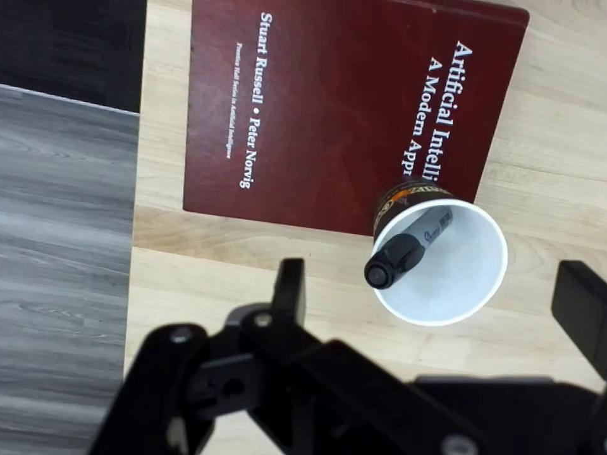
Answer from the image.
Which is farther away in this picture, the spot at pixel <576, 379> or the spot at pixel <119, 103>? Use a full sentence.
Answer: In terms of distance to the camera, between the spot at pixel <576, 379> and the spot at pixel <119, 103> the larger belongs to the spot at pixel <119, 103>.
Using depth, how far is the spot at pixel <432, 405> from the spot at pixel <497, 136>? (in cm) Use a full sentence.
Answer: The straight-line distance between the spot at pixel <432, 405> and the spot at pixel <497, 136> is 37.2 centimeters.
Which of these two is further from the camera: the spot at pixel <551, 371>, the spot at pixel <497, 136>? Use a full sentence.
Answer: From the camera's viewpoint, the farther of the spot at pixel <551, 371> and the spot at pixel <497, 136> is the spot at pixel <551, 371>.
